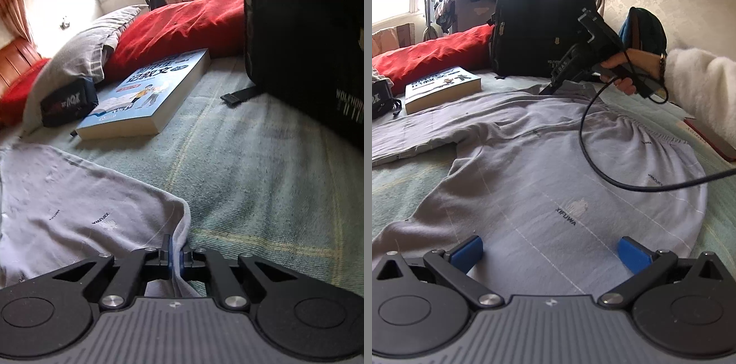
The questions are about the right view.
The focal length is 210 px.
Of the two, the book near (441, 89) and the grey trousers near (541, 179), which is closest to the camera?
the grey trousers
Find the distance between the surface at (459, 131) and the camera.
220 mm
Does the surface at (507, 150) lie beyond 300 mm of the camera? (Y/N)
N
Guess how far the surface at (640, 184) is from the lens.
199 mm
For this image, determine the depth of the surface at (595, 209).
170 mm
